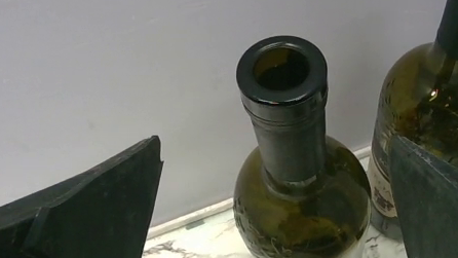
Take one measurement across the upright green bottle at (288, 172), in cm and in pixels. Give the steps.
Physical size ≈ 6.5 cm
Edges: (239, 172), (365, 172)
Size in pixels = 365 - 239 = 126 px
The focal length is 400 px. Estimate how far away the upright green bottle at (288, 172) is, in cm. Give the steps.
Depth = focal length · physical size / size in pixels = 400 · 6.5 / 126 = 20.6 cm
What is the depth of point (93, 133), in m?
0.28
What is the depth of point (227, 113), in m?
0.32
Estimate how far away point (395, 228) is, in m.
0.35
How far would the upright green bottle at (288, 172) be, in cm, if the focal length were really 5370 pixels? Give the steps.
Depth = focal length · physical size / size in pixels = 5370 · 6.5 / 126 = 277.0 cm
